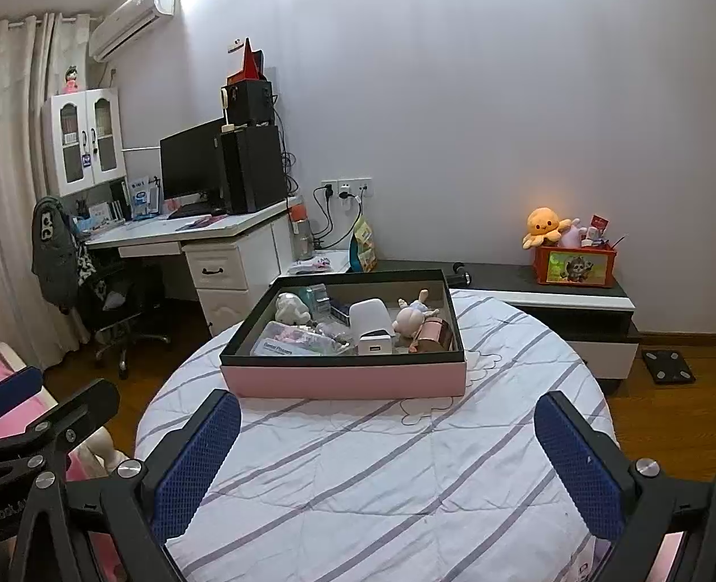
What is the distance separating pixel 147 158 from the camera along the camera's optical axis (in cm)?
195.9

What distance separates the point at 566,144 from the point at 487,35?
566mm

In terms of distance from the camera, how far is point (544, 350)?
1.341ft

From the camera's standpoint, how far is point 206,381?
433 mm

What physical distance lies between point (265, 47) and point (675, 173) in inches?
80.00

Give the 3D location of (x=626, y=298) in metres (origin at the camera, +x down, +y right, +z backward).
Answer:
(0.028, 1.014, -1.056)

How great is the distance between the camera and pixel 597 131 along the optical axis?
43.34 inches

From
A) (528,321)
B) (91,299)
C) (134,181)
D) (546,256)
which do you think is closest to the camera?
(528,321)

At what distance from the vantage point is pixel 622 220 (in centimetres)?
120.5

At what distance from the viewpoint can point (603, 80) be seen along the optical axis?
99.5 centimetres

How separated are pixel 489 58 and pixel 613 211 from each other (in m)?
0.842

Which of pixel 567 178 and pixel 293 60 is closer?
pixel 567 178

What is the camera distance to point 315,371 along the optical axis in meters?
0.372

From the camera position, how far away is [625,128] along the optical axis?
1.043 metres

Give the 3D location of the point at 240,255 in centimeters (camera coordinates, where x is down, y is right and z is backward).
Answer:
(-13.7, -45.3, -129.6)

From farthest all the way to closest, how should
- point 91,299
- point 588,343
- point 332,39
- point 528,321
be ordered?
point 91,299 → point 332,39 → point 588,343 → point 528,321

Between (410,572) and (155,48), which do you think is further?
(155,48)

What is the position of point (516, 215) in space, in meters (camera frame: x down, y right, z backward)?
(-0.327, 0.676, -1.382)

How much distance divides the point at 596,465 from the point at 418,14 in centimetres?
165.0

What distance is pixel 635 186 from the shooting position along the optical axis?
1121mm

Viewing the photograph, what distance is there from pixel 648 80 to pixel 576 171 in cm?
58.7

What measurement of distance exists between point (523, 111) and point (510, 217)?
0.472 m

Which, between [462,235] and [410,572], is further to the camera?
[462,235]
